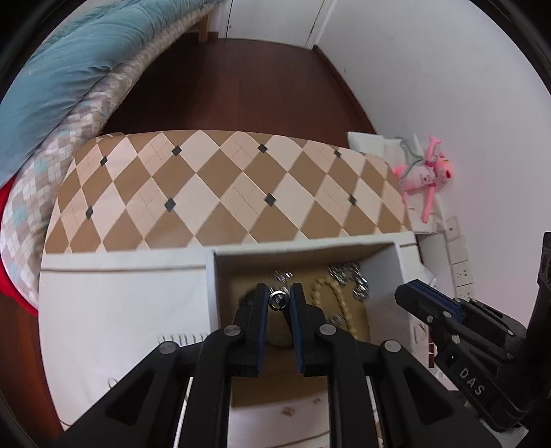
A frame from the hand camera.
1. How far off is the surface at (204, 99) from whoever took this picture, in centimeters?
90.3 centimeters.
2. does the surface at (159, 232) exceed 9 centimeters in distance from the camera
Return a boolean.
True
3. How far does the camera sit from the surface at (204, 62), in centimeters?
105.0 centimeters.
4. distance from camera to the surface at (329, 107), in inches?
44.0 inches.
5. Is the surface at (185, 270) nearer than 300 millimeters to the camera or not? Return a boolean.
True
